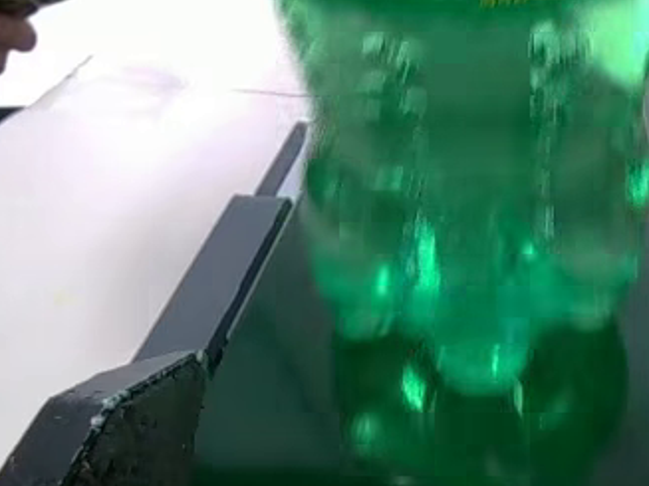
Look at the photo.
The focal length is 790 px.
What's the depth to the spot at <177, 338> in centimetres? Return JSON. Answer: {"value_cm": 15.4}
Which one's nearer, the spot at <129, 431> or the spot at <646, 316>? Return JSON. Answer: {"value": "spot at <129, 431>"}
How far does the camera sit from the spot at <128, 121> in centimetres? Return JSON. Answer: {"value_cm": 38.4}
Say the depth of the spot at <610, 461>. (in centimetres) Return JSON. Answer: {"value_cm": 12.4}
